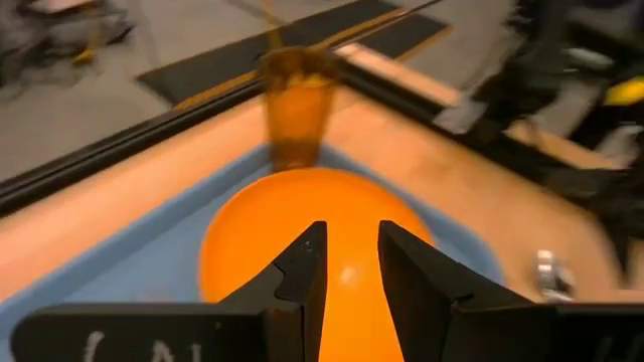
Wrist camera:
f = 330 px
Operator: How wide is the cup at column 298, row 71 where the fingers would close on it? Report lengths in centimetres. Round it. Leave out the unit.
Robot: 7
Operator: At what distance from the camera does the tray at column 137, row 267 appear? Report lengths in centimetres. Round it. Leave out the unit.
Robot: 35
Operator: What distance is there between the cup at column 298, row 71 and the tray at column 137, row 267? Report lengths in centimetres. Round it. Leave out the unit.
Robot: 28
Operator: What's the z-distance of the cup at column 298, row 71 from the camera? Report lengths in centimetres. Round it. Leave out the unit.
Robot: 38
